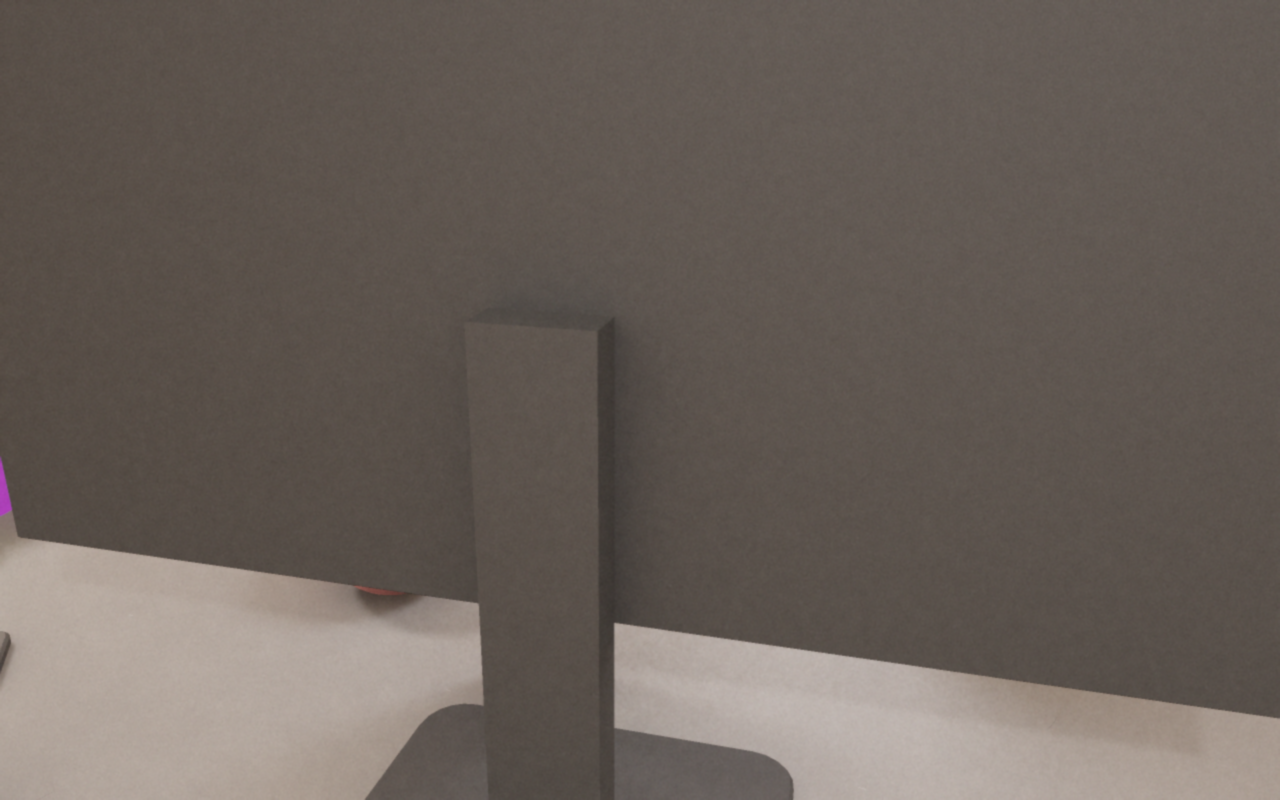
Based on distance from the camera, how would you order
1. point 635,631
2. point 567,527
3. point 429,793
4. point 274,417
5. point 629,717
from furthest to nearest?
point 635,631, point 629,717, point 429,793, point 274,417, point 567,527

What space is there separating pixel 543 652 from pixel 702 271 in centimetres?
18.0

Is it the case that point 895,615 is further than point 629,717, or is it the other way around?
point 629,717

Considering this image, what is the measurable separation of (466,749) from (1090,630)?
339mm

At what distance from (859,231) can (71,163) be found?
13.78 inches

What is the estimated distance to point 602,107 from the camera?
37.2 centimetres

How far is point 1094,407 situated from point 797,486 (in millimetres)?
116

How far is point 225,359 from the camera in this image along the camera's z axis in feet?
1.48

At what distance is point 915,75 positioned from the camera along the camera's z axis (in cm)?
34.1

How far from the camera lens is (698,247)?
1.245 feet

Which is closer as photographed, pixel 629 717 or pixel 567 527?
pixel 567 527

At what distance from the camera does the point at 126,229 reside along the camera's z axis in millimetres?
441

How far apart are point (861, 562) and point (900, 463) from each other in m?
0.05

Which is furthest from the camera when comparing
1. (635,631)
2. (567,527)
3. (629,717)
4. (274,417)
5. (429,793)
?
(635,631)

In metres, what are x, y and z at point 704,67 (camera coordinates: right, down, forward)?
(0.024, -0.123, 0.358)

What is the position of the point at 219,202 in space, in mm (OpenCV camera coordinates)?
(-185, -87, 425)

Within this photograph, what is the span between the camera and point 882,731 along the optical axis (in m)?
0.58

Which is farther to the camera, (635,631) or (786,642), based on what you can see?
(635,631)

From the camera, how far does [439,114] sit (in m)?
0.39

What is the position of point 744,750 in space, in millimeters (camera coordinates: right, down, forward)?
(59, 199, 550)

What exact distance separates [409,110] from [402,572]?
0.21m

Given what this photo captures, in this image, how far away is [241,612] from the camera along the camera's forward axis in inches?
27.73

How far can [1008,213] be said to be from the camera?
348 millimetres
